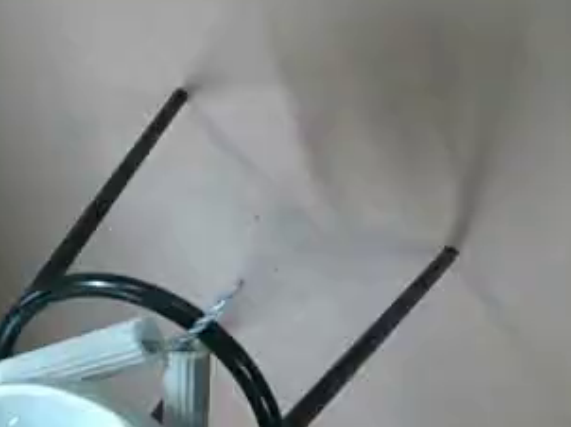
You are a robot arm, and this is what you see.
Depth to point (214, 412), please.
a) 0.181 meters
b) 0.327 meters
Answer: b)
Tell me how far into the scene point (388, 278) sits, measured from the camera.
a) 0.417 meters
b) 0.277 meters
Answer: b)
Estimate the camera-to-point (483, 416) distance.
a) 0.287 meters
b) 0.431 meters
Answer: a)
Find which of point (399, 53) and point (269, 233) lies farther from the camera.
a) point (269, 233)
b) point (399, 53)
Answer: a)
